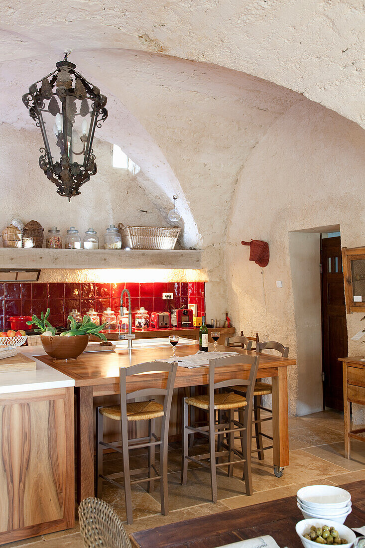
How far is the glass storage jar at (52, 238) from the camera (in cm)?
598.4
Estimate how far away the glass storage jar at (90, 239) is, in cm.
619.9
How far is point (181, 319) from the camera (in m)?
6.668
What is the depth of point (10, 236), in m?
5.684
